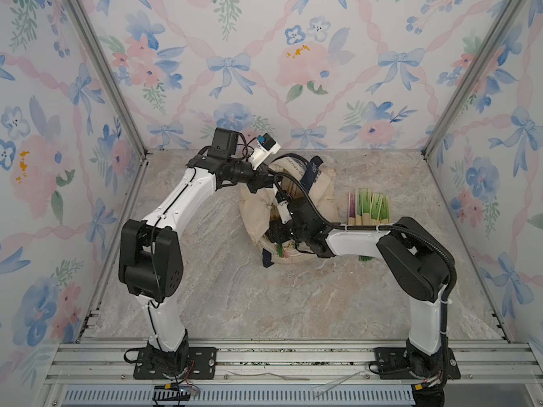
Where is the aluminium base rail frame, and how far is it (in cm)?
(249, 374), 74.7 cm
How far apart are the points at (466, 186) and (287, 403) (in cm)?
88.9
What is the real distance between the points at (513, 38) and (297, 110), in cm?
66.3
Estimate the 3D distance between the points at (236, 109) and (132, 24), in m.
0.41
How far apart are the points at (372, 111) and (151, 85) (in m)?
0.81
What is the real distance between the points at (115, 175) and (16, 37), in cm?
52.8
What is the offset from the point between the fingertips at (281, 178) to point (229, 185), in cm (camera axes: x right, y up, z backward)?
-14.0, -2.0, 4.9
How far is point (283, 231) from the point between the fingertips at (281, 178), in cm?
15.5
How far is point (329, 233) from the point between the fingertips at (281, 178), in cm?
20.9
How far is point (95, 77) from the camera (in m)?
0.96
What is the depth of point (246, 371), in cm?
75.2
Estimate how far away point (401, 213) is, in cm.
105.2
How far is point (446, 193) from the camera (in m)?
1.16
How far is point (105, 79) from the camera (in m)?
0.97
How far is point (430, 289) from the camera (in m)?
0.51
